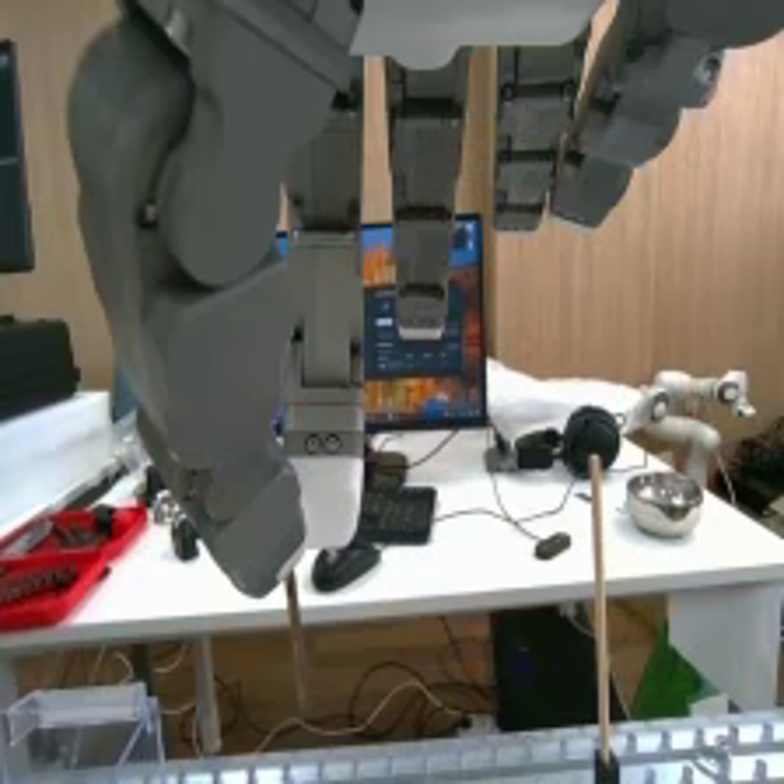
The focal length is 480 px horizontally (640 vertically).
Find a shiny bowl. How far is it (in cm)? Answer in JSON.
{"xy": [666, 505], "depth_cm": 72.0}
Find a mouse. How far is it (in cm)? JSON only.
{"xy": [334, 568], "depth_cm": 65.7}
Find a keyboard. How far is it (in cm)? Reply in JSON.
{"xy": [404, 516], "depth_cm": 80.9}
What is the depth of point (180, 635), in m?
0.632
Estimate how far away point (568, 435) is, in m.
0.945
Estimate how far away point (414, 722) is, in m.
1.455
